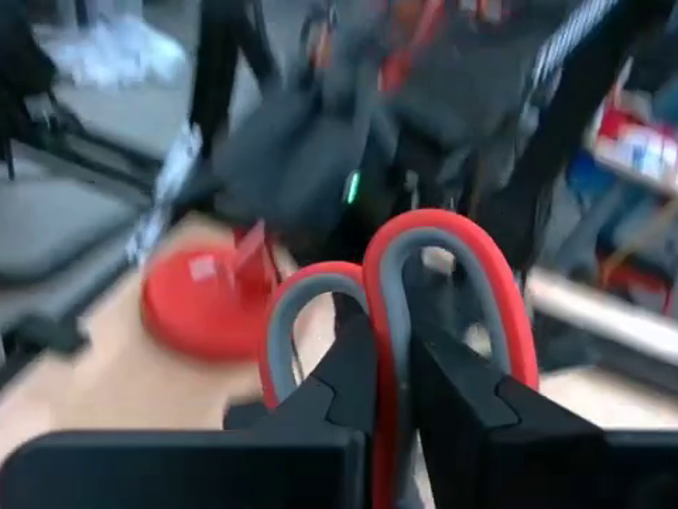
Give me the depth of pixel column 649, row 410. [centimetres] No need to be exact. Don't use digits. Fifty-two centimetres.
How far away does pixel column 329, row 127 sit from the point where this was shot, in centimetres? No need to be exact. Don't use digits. Seventeen centimetres.
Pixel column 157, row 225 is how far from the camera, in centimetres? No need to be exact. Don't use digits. Forty-eight centimetres.
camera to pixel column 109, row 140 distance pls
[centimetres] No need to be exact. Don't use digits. Fifty-nine centimetres.
